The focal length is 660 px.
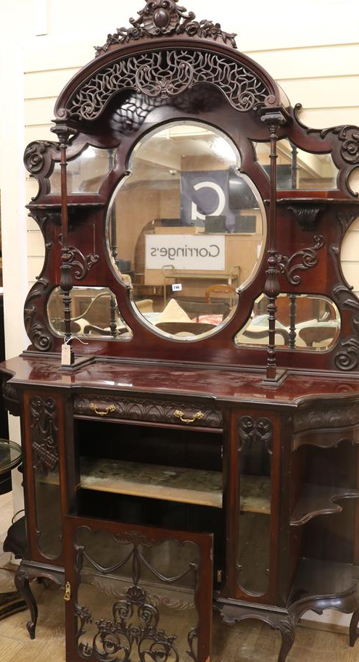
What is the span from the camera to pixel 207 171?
283cm

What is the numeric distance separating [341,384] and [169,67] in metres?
1.45

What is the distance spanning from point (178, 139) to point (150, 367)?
3.32 ft

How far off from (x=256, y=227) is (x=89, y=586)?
64.8 inches

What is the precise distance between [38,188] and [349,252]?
1.49 m

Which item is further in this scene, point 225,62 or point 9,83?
point 9,83

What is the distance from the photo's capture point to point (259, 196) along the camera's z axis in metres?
2.78

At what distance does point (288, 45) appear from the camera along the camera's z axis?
108 inches

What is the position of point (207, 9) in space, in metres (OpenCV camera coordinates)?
(0.12, -1.39, 2.84)

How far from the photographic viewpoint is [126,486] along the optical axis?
277cm

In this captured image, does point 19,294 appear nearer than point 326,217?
No

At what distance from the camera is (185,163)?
286cm

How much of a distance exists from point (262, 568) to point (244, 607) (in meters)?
0.18

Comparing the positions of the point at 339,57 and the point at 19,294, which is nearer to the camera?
the point at 339,57

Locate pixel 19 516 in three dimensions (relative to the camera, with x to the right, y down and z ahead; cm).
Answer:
(-87, 101, 356)

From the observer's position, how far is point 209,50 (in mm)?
2563

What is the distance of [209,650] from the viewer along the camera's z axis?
2.51 m

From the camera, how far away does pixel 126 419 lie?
2.63 m

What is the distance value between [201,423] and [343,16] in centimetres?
173

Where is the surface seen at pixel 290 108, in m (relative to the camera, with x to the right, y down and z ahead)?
(0.45, -0.91, 2.68)

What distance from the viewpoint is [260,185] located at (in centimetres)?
276
